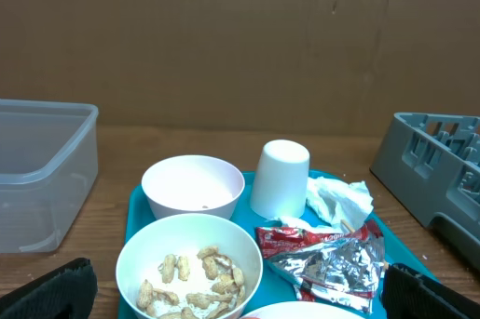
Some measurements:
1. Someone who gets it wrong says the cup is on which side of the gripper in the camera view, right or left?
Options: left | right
left
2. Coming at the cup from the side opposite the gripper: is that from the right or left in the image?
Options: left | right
right
